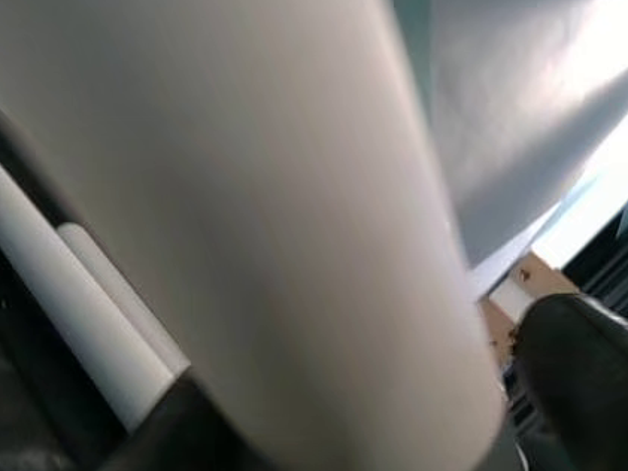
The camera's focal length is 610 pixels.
Roughly how far is pixel x=281, y=149 from pixel x=616, y=382 in the actual scene? [inches] Tell me briefly.
=> About 2 inches apart.
Please tell me the depth of the leg at x=243, y=210 as seen from the camera. [inches] Answer in a sentence.
=> The leg at x=243, y=210 sits about 2 inches away.
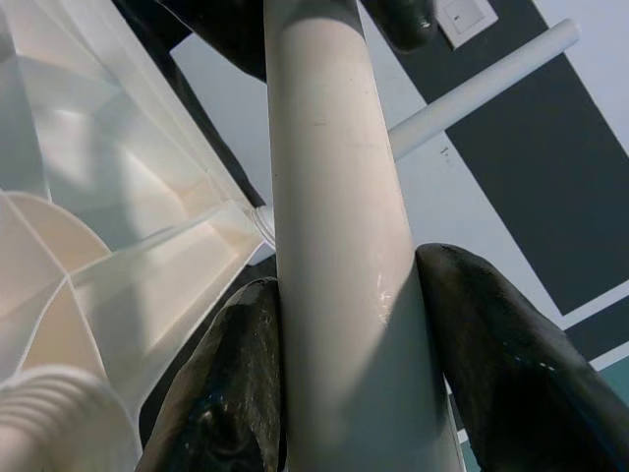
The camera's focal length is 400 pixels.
Roughly how far is pixel x=489, y=300 from pixel x=379, y=262 in the actual scene? [inches] Tell me briefly.
=> About 1 inch apart.
Please tell me the depth of the leg at x=334, y=247 as seen from the camera. [inches] Answer in a sentence.
=> The leg at x=334, y=247 sits about 3 inches away.
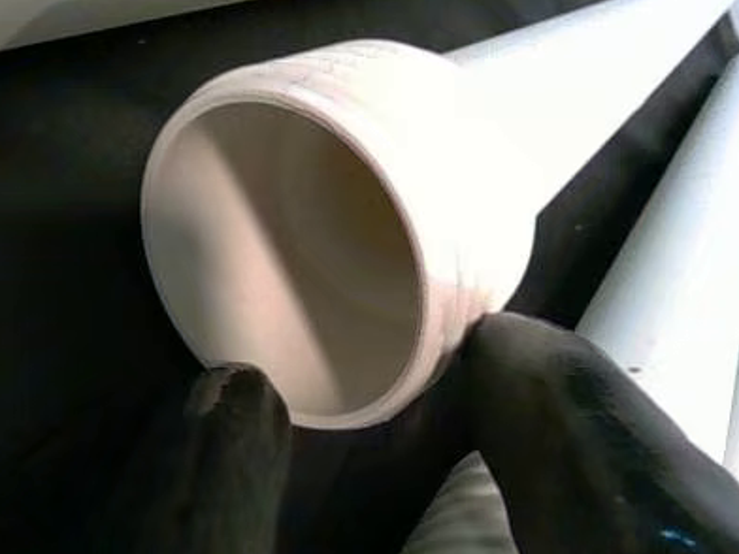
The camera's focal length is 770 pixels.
Roughly how far is the loose leg at x=323, y=242 from pixel x=543, y=381 in the actual scene? [inches] Tell me briefly.
=> About 2 inches apart.
Please tell me the depth of the loose leg at x=323, y=242 as seen from the camera. [inches] Answer in a sentence.
=> The loose leg at x=323, y=242 sits about 5 inches away.
